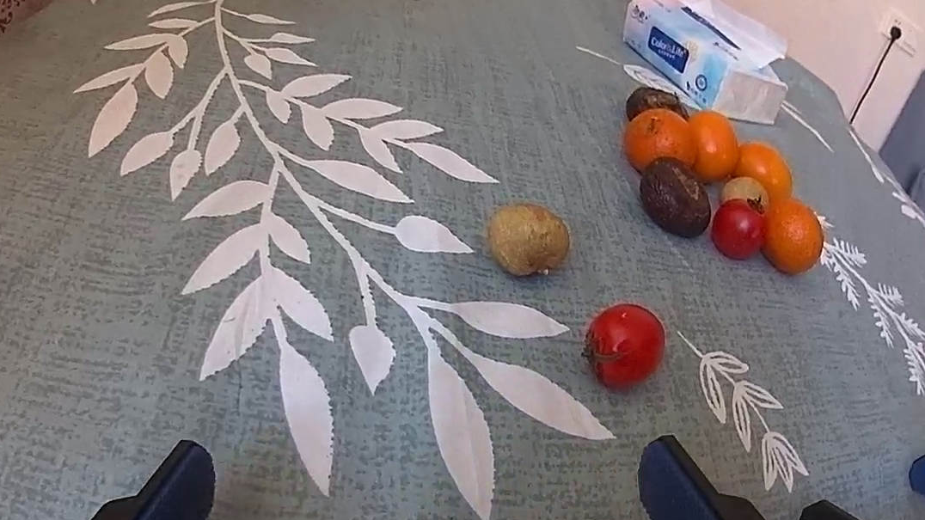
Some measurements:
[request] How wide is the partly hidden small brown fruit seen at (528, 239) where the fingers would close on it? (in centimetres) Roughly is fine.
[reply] 3 centimetres
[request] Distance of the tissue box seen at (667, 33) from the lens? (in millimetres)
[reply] 350 millimetres
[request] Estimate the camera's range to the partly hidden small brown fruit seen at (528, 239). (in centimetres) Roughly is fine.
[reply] 18 centimetres
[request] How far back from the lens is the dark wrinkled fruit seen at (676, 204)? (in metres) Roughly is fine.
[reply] 0.22 metres
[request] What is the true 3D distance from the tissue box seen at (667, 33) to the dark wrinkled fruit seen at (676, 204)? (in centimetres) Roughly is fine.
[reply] 22 centimetres
